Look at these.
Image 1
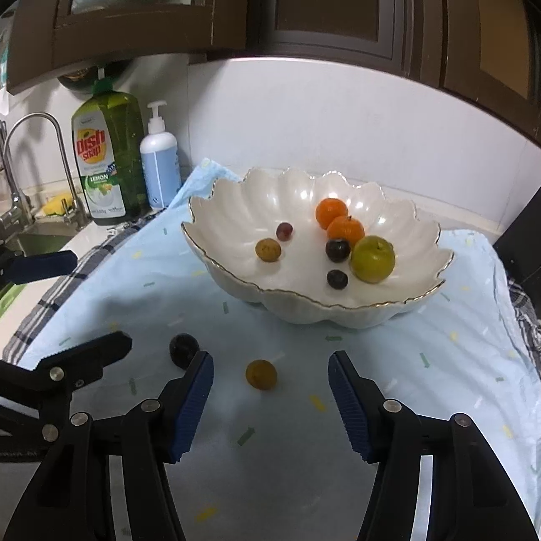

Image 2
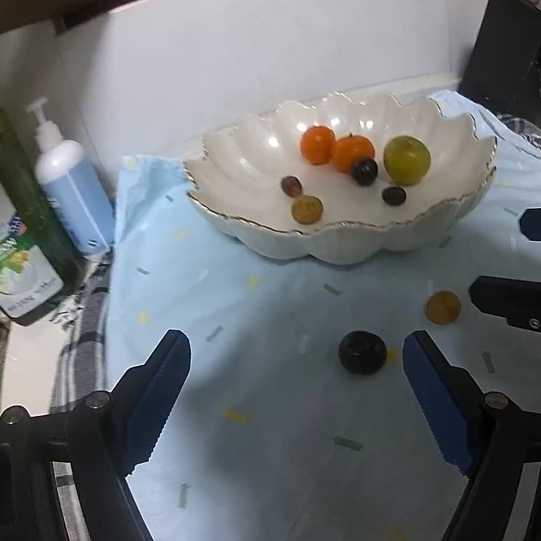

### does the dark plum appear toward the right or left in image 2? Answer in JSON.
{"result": "right"}

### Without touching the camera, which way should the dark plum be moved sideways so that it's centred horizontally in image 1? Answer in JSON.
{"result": "right"}

